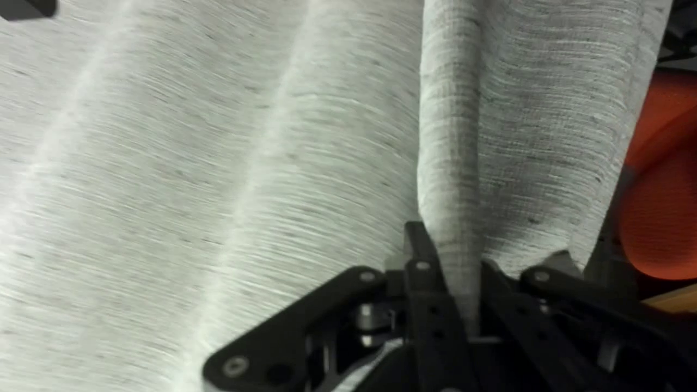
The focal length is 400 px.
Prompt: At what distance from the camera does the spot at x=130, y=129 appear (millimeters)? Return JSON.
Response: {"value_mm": 375}

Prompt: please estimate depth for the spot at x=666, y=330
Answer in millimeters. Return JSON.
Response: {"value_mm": 96}

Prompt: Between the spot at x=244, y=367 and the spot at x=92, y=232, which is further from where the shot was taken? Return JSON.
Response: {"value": "spot at x=92, y=232"}

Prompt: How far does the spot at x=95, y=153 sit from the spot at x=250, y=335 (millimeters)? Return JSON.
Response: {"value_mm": 352}

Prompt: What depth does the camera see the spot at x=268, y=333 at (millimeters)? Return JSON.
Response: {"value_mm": 96}

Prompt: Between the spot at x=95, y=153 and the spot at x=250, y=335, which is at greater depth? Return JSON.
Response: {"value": "spot at x=95, y=153"}

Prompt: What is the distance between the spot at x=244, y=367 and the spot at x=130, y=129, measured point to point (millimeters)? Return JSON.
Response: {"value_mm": 357}

